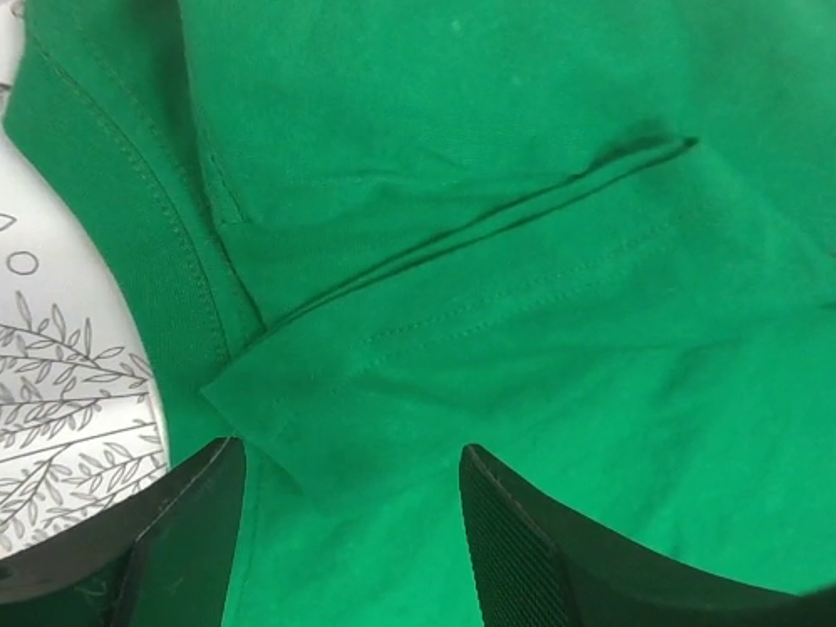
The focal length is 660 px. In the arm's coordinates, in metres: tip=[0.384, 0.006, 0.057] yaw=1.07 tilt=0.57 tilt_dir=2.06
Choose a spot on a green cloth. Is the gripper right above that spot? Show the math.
Green cloth: pixel (563, 218)
Spot straight below the gripper: (302, 388)
Gap right in the picture ~ 0.070 m
Gap up in the picture ~ 0.044 m
Picture right, in the arm's axes = (cos(yaw), sin(yaw)) = (cos(1.07), sin(1.07)) = (0.480, 0.877)
Picture up, in the arm's axes = (-sin(yaw), cos(yaw)) = (-0.877, 0.480)
Move = gap right * picture right + gap up * picture up = 0.070 * (0.480, 0.877) + 0.044 * (-0.877, 0.480) = (-0.005, 0.083) m
Target = tip + move = (0.384, 0.006) + (-0.005, 0.083) = (0.379, 0.089) m
Distance to move = sqrt((-0.005)**2 + 0.083**2) = 0.083 m
Lined up (within 0.02 m)? 0.083 >= 0.02, so no
